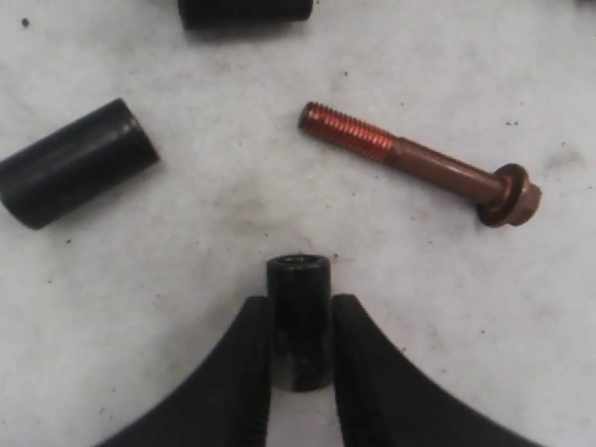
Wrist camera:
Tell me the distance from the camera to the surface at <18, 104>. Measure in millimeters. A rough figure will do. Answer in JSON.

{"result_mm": 113}

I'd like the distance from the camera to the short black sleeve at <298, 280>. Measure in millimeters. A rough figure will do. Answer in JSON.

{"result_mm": 114}

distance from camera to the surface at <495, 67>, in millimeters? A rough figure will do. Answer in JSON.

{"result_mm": 142}

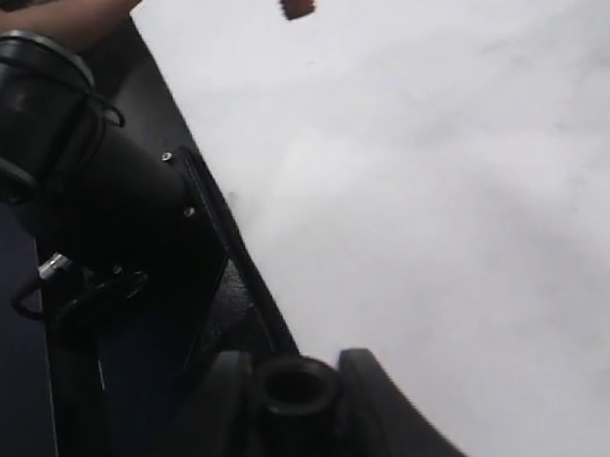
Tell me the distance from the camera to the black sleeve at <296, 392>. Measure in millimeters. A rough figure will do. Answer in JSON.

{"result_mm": 111}

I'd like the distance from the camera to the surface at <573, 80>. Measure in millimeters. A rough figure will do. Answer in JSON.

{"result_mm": 340}

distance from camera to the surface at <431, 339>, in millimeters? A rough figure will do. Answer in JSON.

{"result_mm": 309}

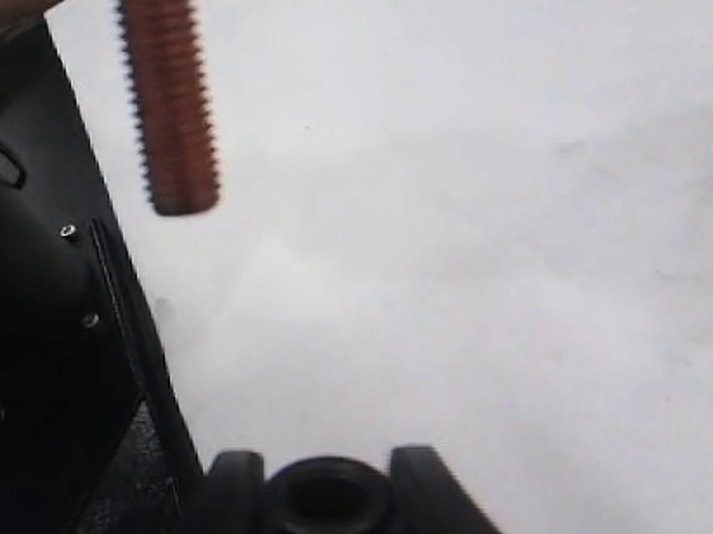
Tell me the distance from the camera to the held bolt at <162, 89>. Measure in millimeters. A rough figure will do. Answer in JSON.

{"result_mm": 103}

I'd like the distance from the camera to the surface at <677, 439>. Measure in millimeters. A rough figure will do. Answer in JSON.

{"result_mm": 284}

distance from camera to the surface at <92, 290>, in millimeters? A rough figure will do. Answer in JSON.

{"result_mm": 413}

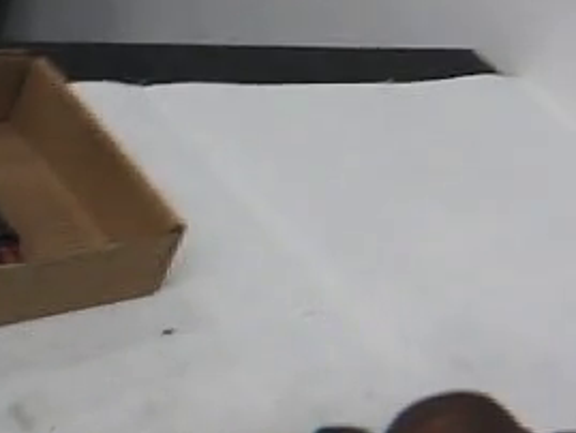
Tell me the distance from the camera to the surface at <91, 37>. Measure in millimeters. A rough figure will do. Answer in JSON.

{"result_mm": 1311}

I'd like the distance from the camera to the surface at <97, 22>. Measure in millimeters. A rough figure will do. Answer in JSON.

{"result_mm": 1296}

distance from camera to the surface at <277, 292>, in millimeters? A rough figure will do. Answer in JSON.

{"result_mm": 559}

